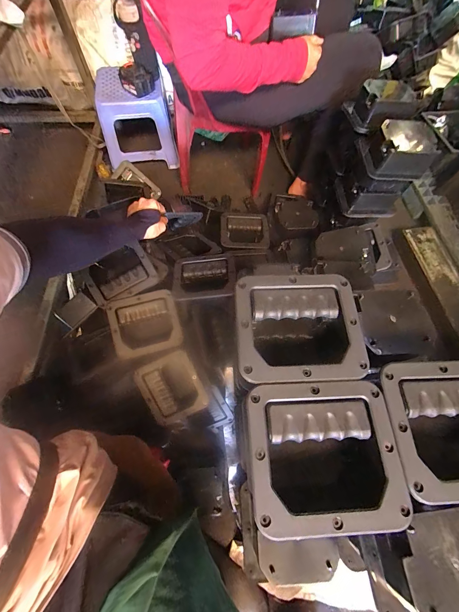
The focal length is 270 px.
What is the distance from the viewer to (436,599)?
276 millimetres

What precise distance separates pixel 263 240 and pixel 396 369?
23.56 inches

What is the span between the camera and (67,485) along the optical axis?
13.87 inches

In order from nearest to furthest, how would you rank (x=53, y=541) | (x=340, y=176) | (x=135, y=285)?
(x=53, y=541) → (x=135, y=285) → (x=340, y=176)

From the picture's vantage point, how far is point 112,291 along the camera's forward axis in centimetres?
61.7

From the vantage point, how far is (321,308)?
1.090 ft

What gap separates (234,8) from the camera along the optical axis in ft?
1.951

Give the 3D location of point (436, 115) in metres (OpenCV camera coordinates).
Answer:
(0.839, -0.769, 1.090)

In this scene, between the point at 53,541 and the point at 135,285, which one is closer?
the point at 53,541

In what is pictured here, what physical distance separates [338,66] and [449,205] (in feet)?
2.370

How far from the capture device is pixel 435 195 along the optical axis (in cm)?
109.9

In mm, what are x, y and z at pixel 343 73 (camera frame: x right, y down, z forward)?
(305, -622, 719)

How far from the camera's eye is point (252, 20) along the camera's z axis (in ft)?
2.166

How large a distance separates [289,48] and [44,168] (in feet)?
4.157

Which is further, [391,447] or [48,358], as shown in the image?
[48,358]

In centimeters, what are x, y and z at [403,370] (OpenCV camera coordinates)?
(19.7, 7.3, 30.5)

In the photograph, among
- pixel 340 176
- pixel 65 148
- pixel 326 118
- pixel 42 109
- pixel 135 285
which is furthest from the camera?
pixel 65 148

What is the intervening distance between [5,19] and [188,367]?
0.922 meters

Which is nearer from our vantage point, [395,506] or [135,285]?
[395,506]

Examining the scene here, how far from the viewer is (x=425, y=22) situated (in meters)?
1.237

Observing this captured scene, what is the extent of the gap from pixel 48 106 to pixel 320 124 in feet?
3.979

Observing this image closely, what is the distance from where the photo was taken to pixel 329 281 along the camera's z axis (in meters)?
0.342

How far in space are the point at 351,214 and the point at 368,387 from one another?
1.894ft
